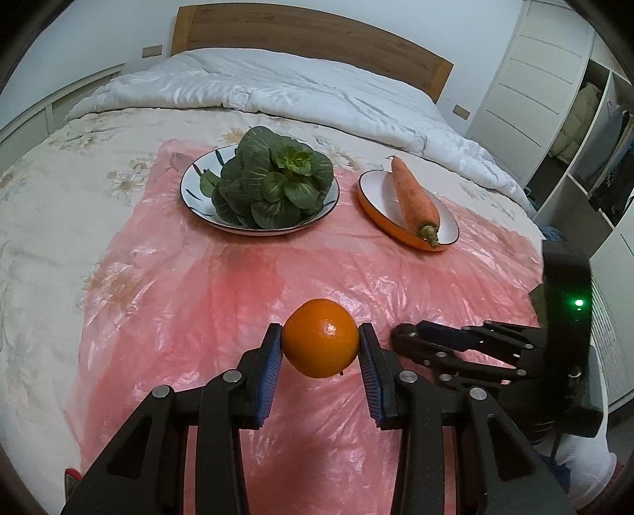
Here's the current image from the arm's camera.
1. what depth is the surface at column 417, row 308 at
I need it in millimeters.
approx. 231 mm
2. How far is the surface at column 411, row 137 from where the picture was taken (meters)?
approx. 0.550 m
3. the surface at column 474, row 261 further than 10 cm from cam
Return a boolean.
true
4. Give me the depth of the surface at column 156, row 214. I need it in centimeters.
approx. 21.5 cm
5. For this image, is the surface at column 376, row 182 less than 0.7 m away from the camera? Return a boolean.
true
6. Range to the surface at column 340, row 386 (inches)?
approx. 6.4 in
